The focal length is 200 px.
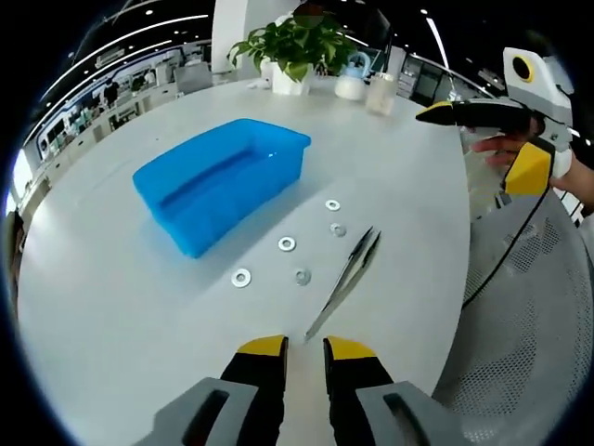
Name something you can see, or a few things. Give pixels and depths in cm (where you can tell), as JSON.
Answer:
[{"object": "small pale kettle-like vessel", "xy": [351, 85], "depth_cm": 51.7}, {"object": "clear bottle", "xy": [379, 91]}]

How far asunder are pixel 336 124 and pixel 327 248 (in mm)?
321

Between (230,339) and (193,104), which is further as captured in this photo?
(193,104)

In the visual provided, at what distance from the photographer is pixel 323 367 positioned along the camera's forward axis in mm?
114

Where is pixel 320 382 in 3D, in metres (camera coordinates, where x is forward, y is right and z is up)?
(0.108, 0.009, -0.097)

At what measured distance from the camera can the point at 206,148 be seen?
0.664ft

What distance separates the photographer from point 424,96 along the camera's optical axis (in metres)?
3.948

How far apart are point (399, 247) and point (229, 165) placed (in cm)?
22.9

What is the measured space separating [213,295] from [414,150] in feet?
1.456

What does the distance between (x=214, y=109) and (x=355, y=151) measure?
1.376 feet

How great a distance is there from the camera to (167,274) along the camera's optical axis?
140mm

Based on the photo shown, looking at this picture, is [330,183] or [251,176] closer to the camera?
[251,176]

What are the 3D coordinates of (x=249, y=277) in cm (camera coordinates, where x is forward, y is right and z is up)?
(15.0, -4.7, -3.0)

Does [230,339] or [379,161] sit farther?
[379,161]

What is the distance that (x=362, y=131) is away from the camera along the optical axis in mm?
361

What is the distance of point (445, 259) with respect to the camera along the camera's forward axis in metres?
0.180

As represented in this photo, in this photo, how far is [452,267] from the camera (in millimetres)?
175

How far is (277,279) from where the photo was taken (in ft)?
0.498
